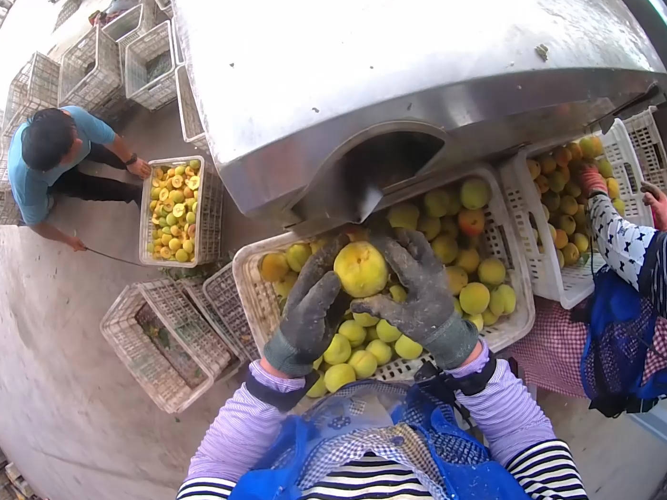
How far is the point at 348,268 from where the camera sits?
29.3 cm

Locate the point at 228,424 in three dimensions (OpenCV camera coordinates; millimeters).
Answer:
(-128, 216, 298)

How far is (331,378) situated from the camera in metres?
0.52

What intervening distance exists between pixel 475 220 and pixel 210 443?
0.61 meters

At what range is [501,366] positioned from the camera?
0.978 ft

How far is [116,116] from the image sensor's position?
147.6cm

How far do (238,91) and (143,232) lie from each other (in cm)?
140.9

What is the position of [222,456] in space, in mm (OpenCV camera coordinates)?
(-136, 259, 279)

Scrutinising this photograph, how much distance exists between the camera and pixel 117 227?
57.73 inches

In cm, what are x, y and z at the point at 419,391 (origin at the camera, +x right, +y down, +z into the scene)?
(13.0, 20.9, 38.4)

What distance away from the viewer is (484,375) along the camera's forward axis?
11.32 inches

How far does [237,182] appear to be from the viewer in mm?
203

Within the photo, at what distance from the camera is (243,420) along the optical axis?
0.30m

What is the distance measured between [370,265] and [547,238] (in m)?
0.45

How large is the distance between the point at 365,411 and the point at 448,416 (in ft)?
0.58

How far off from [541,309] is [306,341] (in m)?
0.68

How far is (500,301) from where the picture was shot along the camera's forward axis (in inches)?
20.17
